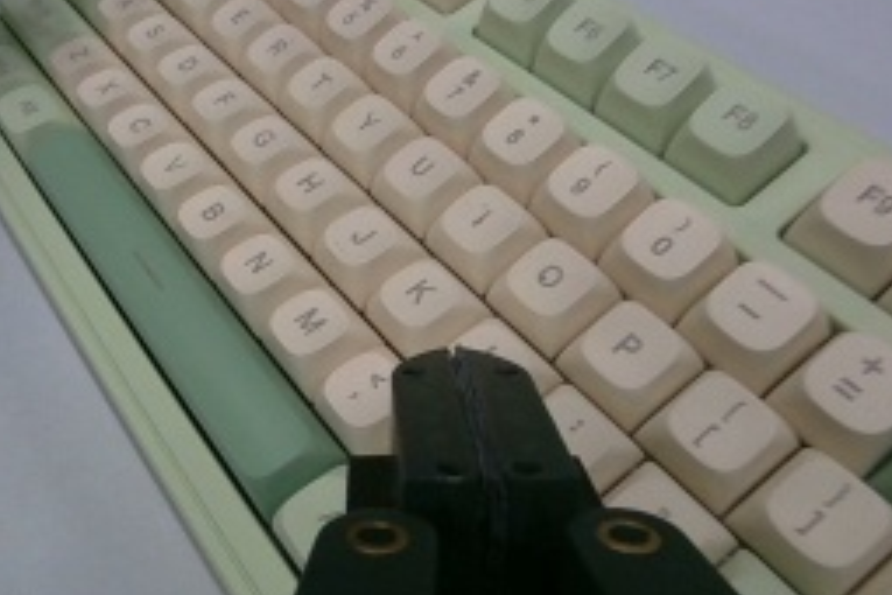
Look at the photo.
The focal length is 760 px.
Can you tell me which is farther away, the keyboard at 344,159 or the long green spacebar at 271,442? The keyboard.
